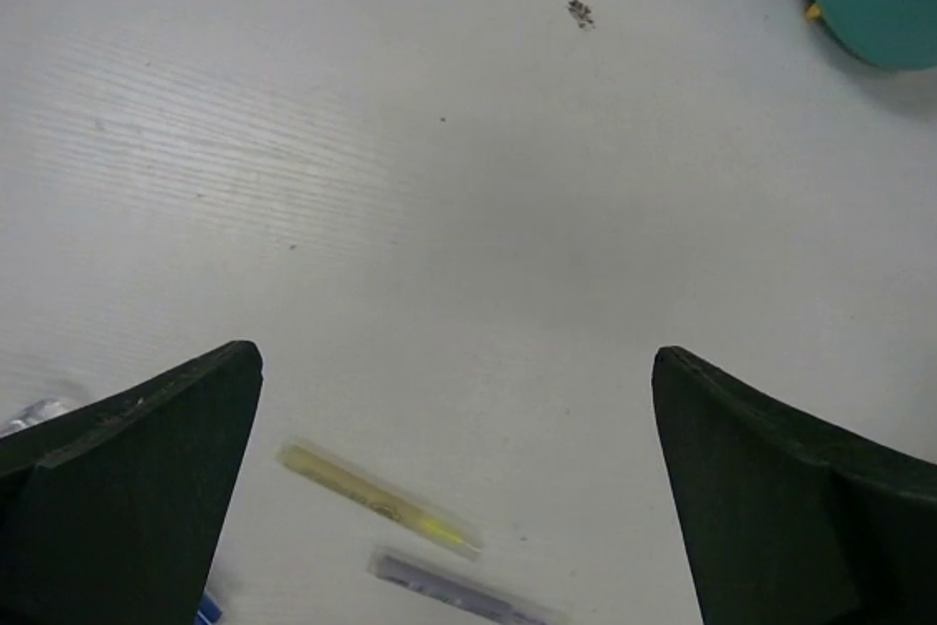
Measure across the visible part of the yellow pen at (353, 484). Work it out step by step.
Real size: about 11.8 cm
Endpoints: (281, 447), (479, 548)
Apparent size = sqrt((479 - 281)^2 + (548 - 447)^2) = 222 px
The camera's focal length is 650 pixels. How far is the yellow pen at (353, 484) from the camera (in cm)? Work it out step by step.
Depth = focal length * real size / apparent size = 650 * 11.8 / 222 = 34.5 cm
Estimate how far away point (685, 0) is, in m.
0.426
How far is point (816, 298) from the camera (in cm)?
42.6
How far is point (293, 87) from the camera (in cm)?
35.1
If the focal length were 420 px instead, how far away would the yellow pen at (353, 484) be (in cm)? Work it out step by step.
Depth = focal length * real size / apparent size = 420 * 11.8 / 222 = 22.3 cm
